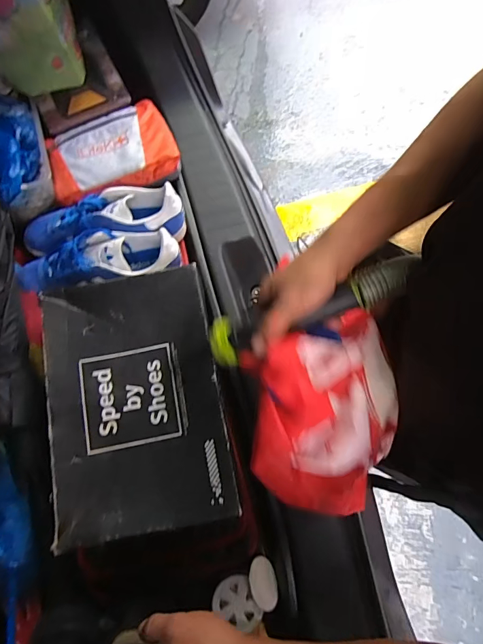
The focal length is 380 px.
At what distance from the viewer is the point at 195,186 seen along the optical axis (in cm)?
70.5

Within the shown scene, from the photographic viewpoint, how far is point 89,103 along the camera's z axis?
699mm

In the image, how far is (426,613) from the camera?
1096 millimetres

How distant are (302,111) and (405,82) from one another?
51.4cm

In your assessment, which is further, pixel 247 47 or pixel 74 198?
pixel 247 47

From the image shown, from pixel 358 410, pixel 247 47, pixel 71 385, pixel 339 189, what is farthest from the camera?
pixel 247 47

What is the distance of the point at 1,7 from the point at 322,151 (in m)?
1.272

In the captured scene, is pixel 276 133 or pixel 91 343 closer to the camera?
pixel 91 343

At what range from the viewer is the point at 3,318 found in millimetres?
533

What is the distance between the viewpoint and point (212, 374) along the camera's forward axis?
499mm

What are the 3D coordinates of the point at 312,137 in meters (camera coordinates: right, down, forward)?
(0.298, -0.771, 1.588)

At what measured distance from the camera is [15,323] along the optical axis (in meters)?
0.538

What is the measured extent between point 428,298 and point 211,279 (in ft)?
1.203

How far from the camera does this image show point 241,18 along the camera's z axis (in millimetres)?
1754

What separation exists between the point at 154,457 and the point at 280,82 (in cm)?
172.5

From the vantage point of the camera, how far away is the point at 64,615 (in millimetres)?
479

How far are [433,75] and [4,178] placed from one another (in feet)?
6.174

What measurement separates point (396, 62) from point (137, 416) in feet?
6.551

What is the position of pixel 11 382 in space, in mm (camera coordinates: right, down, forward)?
(-316, 83, 520)

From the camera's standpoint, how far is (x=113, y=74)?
705mm

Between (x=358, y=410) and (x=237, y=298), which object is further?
(x=237, y=298)

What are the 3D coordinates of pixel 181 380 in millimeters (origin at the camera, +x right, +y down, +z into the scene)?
(-79, 77, 504)

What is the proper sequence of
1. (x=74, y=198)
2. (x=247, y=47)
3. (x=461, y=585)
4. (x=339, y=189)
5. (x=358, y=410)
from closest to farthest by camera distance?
(x=358, y=410) → (x=74, y=198) → (x=461, y=585) → (x=339, y=189) → (x=247, y=47)
